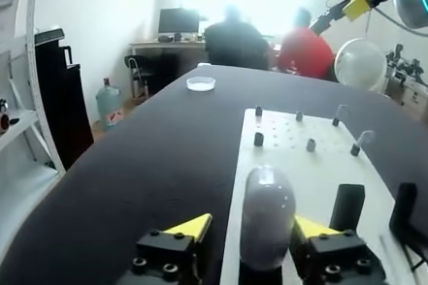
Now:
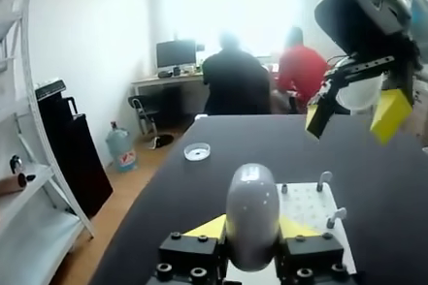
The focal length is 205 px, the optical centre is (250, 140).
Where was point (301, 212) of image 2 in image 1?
[319, 141]
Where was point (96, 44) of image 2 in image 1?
[101, 0]
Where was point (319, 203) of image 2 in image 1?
[337, 135]
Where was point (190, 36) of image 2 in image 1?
[195, 7]
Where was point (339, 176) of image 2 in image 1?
[351, 123]
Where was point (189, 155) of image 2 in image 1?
[192, 86]
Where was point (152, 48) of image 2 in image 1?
[156, 13]
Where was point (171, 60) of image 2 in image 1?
[173, 27]
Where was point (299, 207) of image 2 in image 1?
[316, 136]
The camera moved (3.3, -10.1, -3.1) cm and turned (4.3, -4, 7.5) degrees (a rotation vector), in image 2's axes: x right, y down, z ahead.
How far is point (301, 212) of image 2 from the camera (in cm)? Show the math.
In image 1: (319, 141)
Lens distortion: too large to triangulate
Depth ≈ 28.1 cm
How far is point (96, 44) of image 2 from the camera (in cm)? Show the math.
In image 1: (101, 0)
Lens distortion: too large to triangulate
Depth ≈ 144.1 cm
